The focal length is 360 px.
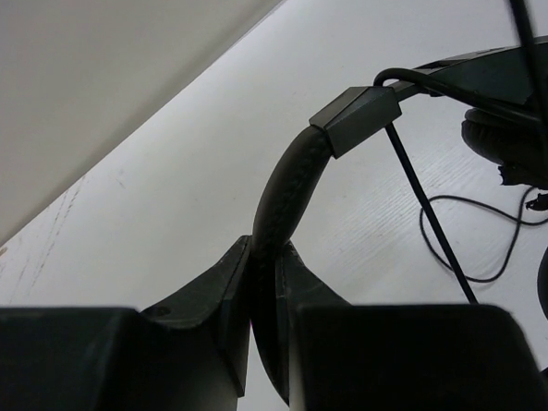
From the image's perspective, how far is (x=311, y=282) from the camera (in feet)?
0.31

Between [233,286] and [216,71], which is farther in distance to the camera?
[216,71]

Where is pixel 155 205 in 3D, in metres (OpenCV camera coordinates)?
(-0.172, 0.000, 0.532)

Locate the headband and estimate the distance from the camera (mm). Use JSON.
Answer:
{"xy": [283, 192], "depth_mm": 108}

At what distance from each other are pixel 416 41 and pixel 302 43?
162mm

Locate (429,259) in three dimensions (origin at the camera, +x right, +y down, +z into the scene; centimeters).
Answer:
(17.6, 6.1, 40.2)

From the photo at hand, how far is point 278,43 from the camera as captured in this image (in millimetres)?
551

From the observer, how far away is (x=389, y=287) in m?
0.41

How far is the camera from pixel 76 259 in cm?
54.6

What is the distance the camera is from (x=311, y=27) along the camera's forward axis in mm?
541

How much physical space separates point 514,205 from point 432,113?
0.480 ft

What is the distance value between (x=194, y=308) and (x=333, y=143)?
5.7 centimetres

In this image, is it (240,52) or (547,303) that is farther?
(240,52)

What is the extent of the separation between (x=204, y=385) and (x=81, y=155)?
60.0 centimetres

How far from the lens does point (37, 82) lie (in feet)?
1.50

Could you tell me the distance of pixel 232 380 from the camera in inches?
3.33

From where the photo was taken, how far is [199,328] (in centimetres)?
5.6
